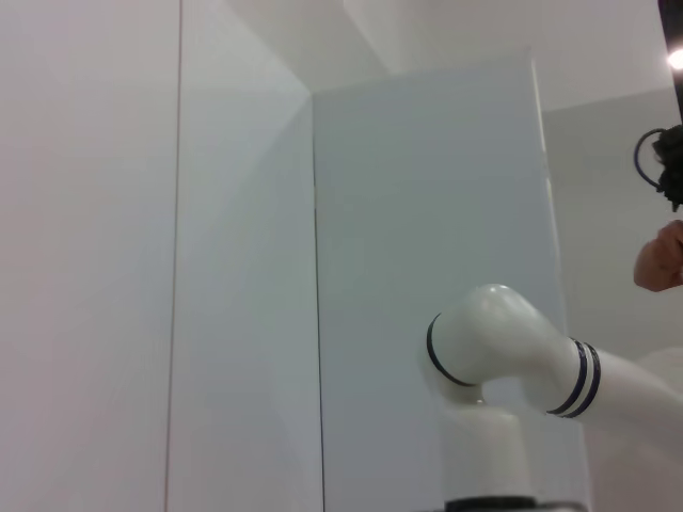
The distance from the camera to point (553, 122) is 2.22 meters.
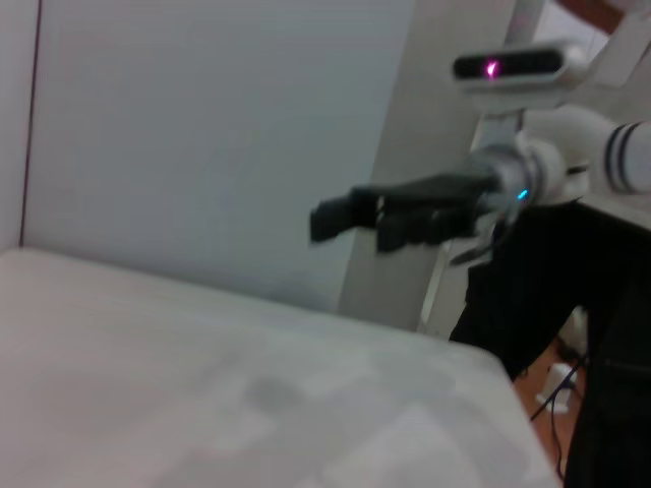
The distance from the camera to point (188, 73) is 0.67 meters.
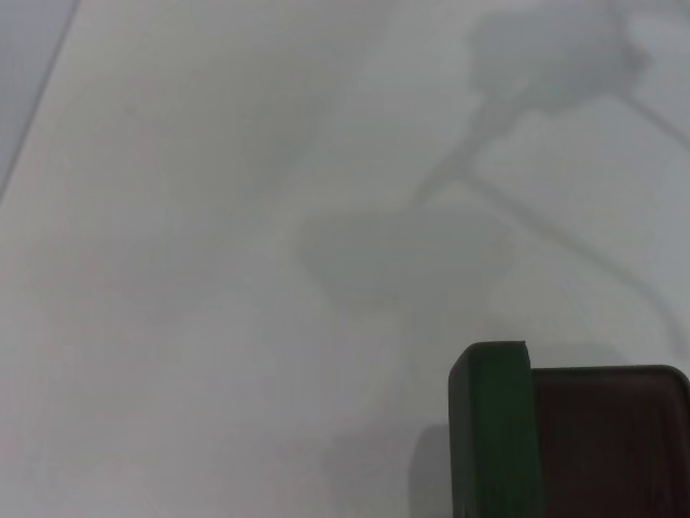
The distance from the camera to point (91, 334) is 0.37 meters.
